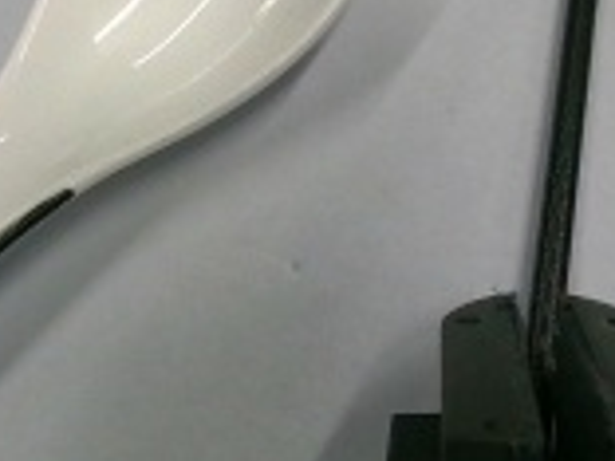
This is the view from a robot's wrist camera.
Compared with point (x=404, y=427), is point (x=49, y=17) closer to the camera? Nope.
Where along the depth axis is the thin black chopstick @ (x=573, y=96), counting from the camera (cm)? 12.9 cm.
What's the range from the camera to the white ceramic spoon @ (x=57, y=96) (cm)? 12.5 cm.
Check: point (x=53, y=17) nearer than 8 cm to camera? Nope.
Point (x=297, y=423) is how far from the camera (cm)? 11.4 cm.
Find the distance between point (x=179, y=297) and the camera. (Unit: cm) 12.3 cm.
